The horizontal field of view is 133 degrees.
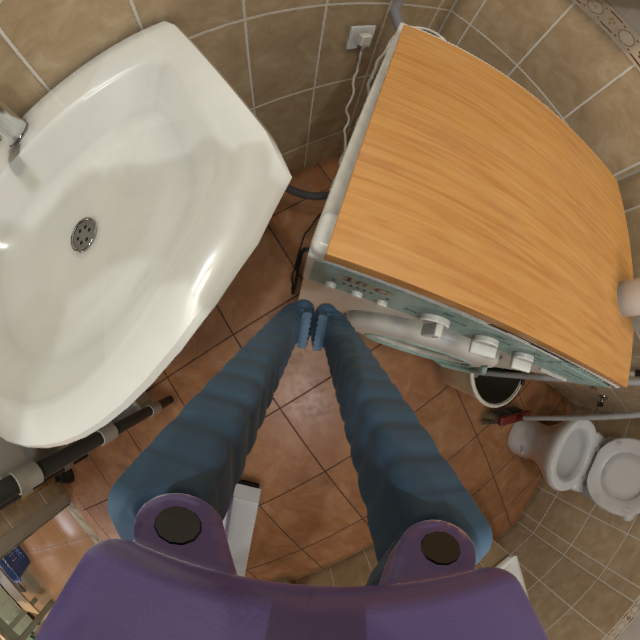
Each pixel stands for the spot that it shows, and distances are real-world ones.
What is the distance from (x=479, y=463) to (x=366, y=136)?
4.937 ft

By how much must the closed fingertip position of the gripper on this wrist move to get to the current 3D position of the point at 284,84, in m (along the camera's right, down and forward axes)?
(-0.090, -0.656, 0.259)

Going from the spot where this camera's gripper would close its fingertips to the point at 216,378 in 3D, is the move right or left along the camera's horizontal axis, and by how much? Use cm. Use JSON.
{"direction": "left", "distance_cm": 3.5}

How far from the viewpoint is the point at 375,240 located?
20.8 centimetres

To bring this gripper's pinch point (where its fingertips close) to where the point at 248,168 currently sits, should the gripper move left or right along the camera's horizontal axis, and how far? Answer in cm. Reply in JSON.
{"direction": "left", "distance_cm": 5.6}

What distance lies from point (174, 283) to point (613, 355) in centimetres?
57.8

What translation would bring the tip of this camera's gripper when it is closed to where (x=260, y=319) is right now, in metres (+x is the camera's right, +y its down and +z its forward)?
(-0.222, -0.006, 0.744)

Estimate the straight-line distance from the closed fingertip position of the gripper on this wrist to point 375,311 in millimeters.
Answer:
205

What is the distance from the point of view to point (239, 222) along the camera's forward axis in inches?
8.39

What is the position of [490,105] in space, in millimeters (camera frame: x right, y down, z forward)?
(235, -295, 245)

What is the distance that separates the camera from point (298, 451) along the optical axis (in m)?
1.034

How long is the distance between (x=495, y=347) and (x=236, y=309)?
3.027 ft

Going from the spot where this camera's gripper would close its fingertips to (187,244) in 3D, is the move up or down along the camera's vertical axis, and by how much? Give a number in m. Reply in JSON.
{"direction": "up", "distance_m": 0.068}

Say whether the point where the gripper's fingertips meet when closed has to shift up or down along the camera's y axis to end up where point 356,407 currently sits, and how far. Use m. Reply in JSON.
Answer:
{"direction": "down", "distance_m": 0.037}

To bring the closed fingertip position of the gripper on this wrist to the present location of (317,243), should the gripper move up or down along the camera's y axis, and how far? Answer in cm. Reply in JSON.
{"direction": "up", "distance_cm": 6.8}

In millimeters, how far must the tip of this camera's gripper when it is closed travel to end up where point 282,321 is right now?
85

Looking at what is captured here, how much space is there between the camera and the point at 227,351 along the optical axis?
1026 millimetres

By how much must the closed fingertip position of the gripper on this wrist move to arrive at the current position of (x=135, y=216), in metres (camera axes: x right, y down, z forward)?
(-0.250, -0.149, 0.003)

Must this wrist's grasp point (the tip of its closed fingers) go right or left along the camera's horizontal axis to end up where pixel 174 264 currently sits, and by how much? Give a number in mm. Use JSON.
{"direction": "left", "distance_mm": 114}

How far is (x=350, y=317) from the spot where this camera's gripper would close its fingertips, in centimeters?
27.1
